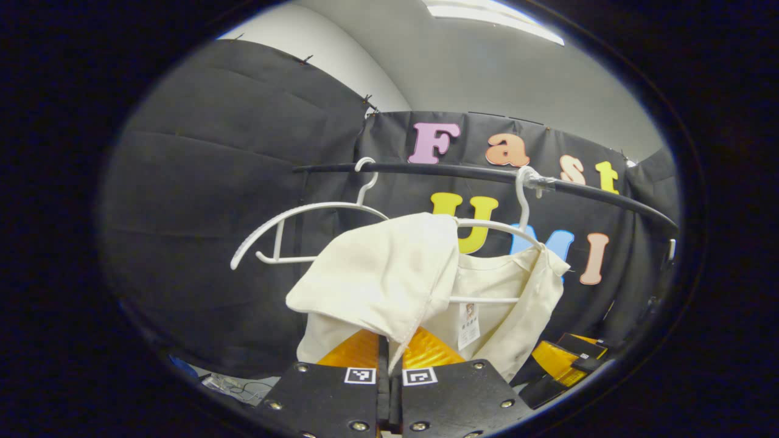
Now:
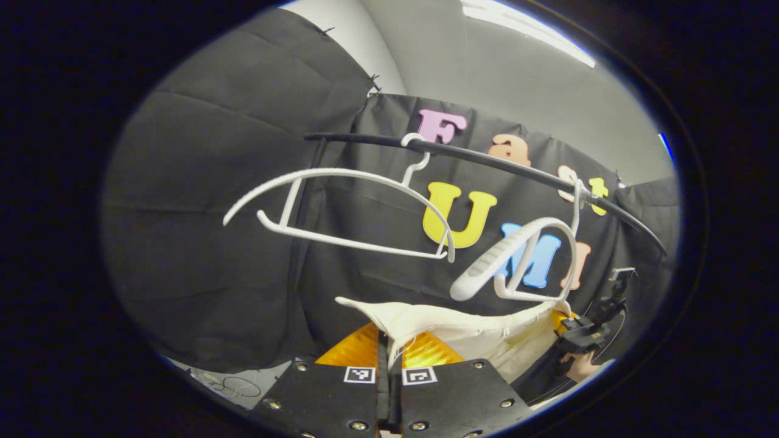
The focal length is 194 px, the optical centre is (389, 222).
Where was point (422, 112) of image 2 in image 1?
[417, 125]
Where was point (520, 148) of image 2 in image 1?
[516, 145]
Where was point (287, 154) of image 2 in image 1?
[296, 183]
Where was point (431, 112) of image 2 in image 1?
[424, 125]
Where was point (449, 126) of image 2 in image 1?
[443, 136]
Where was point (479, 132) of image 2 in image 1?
[474, 137]
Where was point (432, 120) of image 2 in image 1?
[426, 132]
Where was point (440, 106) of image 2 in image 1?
[433, 117]
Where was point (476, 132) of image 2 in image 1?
[471, 137]
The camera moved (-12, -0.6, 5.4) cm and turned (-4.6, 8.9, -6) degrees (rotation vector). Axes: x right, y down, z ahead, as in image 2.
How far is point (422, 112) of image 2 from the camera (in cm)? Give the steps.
Same point in image 1: (417, 125)
Lens distortion: too large to triangulate
Depth by eye: about 103.2 cm
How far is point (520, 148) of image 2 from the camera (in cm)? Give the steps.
Same point in image 1: (516, 145)
Lens distortion: too large to triangulate
Depth by eye: about 87.3 cm
